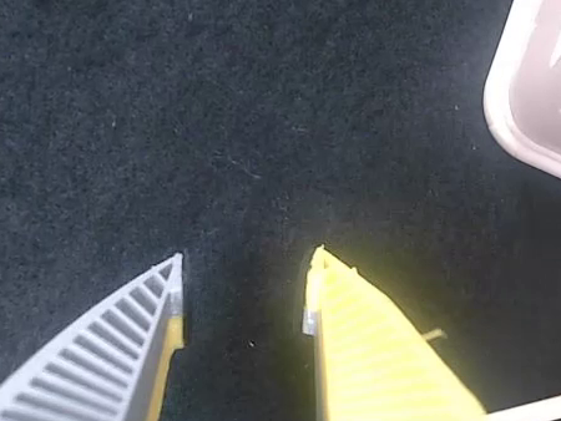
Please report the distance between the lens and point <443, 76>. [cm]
17
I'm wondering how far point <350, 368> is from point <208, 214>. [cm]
7
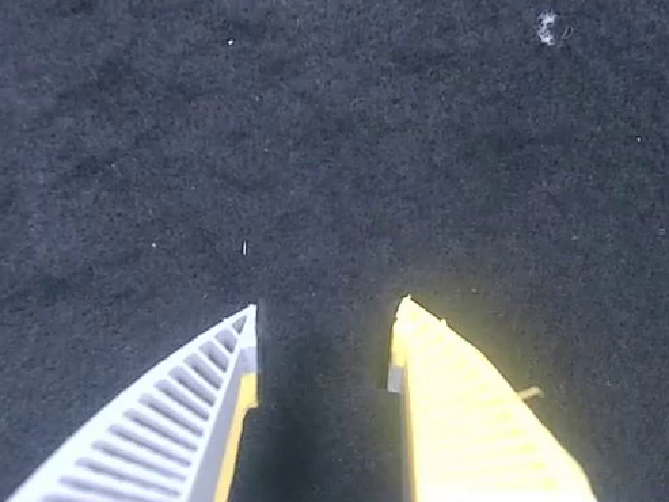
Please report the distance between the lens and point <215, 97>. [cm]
16
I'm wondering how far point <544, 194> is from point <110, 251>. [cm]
12
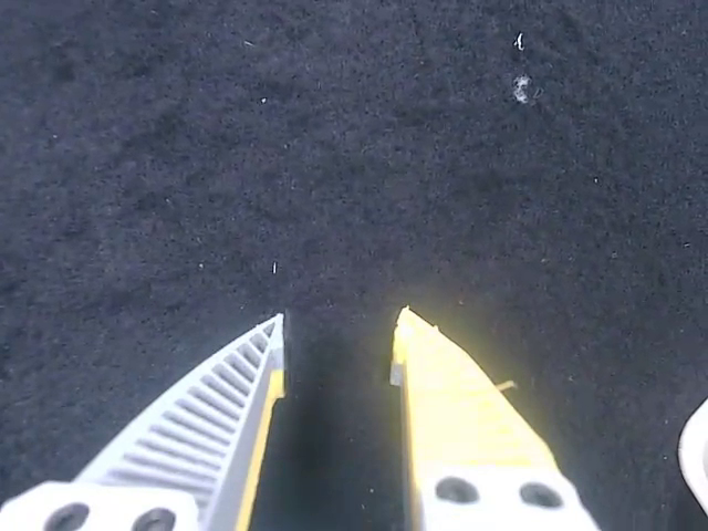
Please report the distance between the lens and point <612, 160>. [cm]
20
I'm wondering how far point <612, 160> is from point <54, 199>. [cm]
20
